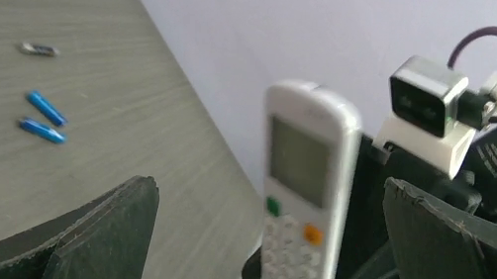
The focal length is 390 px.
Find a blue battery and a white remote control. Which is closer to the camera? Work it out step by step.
Blue battery: at (42, 104), depth: about 38.3 cm
White remote control: at (314, 126), depth: about 15.5 cm
Compare the depths: 15.5 < 38.3
Answer: white remote control
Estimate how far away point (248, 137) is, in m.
0.76
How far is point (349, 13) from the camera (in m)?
0.67
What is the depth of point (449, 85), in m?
0.23
